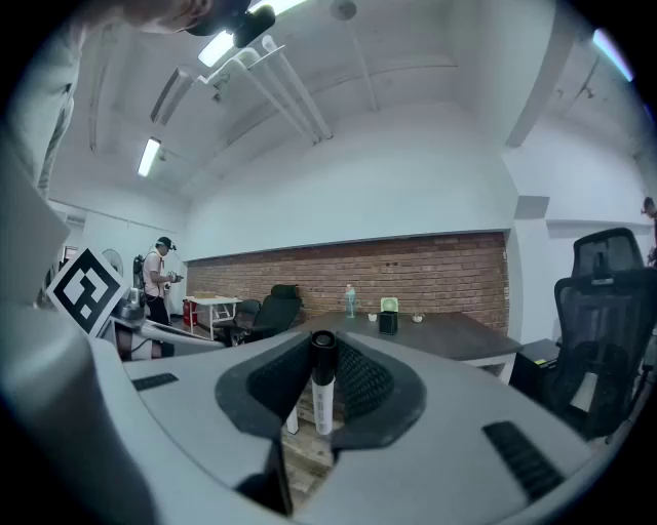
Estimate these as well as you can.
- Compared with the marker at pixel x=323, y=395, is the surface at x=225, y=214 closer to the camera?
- nope
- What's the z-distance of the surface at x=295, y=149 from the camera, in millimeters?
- approx. 1928 mm
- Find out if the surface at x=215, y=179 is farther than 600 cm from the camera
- nope
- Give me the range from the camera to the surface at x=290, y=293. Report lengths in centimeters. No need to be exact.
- approx. 160 cm
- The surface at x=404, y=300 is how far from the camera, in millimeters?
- approx. 1273 mm
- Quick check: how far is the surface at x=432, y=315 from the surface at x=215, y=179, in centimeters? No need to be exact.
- approx. 456 cm
